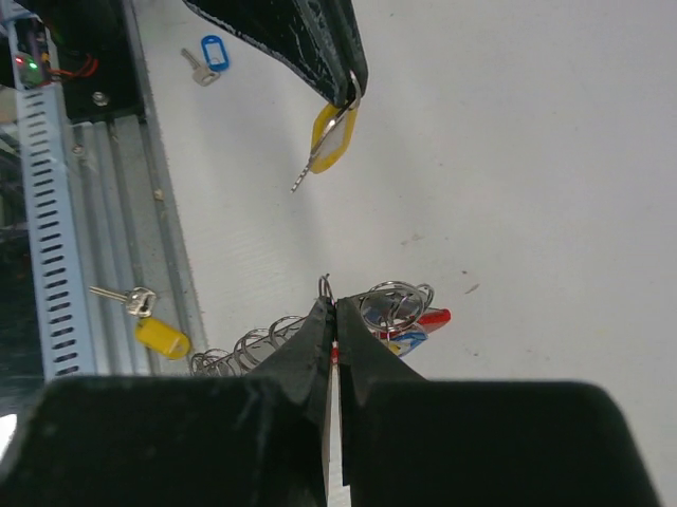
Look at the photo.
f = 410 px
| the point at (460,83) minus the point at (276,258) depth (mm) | 71 |
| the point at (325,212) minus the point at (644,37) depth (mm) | -92 |
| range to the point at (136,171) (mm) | 386 |
